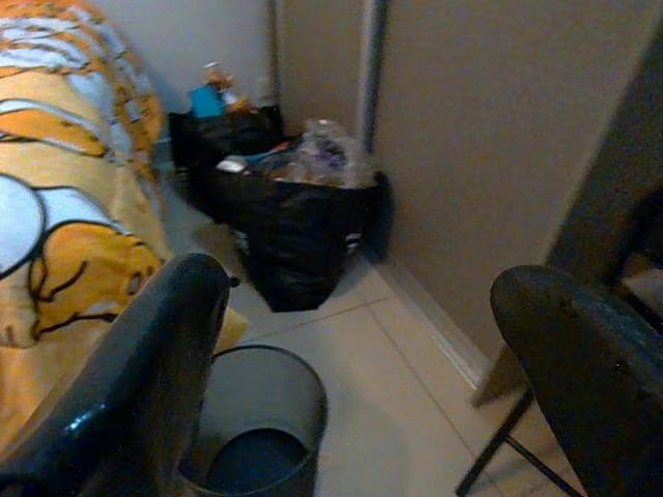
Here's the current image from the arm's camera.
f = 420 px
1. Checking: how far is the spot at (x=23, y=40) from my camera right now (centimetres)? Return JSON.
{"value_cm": 85.8}
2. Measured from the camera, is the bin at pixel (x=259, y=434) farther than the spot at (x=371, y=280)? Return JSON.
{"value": false}
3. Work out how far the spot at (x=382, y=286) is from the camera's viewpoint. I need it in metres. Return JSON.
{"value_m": 1.184}
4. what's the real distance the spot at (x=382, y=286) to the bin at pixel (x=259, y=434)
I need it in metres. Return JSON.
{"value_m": 0.527}
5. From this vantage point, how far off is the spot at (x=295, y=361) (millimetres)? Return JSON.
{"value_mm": 691}
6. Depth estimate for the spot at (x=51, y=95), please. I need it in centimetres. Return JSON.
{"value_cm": 65.0}
